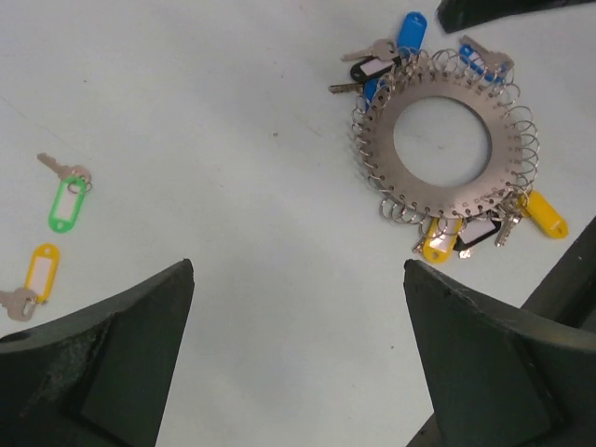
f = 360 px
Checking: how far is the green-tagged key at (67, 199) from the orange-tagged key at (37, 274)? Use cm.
~6.5 centimeters
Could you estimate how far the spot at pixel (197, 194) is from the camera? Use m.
~0.310 meters
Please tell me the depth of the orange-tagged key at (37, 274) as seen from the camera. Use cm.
~29.4 centimeters
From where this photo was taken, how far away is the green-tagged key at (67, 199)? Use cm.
~30.6 centimeters
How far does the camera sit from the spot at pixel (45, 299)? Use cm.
~29.0 centimeters
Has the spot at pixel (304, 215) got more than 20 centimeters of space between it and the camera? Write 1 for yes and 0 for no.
1
